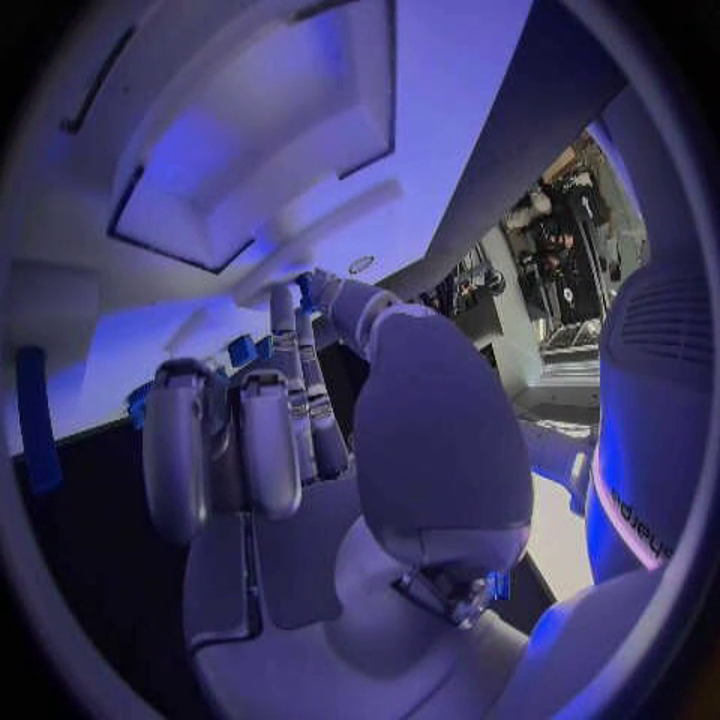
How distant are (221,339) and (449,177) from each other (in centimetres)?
19.6

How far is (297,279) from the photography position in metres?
0.12

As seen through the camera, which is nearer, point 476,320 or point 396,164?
point 396,164

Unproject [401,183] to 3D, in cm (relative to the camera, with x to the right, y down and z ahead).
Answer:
(2.6, -7.8, 9.4)

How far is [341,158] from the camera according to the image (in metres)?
0.05

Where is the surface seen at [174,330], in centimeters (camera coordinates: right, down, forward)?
(-11.6, -1.5, 9.9)

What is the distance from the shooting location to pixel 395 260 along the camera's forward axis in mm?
202

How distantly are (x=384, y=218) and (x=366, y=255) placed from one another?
0.120 feet

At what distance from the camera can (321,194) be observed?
0.251ft

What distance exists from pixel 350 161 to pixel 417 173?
6.5 centimetres

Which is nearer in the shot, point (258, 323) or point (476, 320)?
point (258, 323)

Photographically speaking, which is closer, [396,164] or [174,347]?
[396,164]

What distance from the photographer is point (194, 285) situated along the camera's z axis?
8.1 centimetres

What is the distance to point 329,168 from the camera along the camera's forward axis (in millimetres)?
48

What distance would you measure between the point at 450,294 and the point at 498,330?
102.8cm

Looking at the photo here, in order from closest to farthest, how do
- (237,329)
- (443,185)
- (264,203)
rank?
(264,203)
(443,185)
(237,329)

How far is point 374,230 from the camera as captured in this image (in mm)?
125

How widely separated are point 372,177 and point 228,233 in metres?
0.07

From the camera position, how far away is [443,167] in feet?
0.30

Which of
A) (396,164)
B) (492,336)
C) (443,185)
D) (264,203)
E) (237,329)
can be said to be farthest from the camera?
(492,336)

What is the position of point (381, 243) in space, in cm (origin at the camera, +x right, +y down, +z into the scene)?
(2.1, -7.4, 15.0)

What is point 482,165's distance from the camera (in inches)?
3.98

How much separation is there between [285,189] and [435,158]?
0.280 ft
